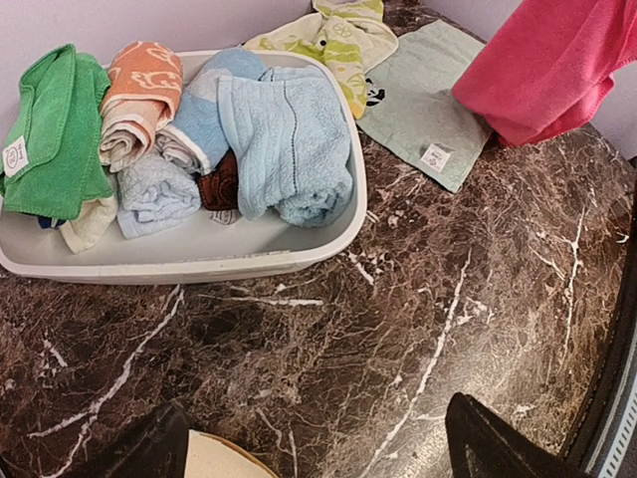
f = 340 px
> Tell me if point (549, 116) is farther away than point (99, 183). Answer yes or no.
yes
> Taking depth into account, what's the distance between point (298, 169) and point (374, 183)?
14.0 cm
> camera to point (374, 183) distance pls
38.8 cm
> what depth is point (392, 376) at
28.9 cm
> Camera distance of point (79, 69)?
23.2 cm
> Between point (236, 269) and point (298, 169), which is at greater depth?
point (298, 169)
